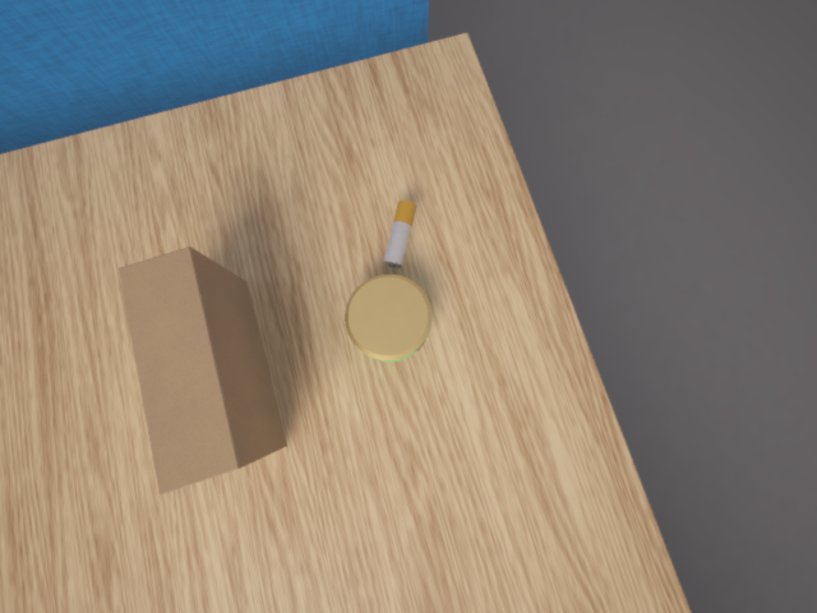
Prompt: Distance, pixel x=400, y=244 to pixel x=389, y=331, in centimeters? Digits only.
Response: 9

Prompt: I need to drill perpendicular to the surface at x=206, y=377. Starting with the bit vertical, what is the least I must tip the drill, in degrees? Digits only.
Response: 0

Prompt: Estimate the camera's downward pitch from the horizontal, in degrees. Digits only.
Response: 78

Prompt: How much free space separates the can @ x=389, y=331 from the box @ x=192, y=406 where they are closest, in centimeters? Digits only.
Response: 9

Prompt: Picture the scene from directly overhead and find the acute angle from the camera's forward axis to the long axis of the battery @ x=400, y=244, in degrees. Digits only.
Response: 18

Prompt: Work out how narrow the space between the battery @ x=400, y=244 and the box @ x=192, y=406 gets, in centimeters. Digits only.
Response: 15

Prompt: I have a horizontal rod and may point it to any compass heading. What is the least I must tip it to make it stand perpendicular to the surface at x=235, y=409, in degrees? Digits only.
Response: 0

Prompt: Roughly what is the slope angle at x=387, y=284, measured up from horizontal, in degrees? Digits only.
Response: 2

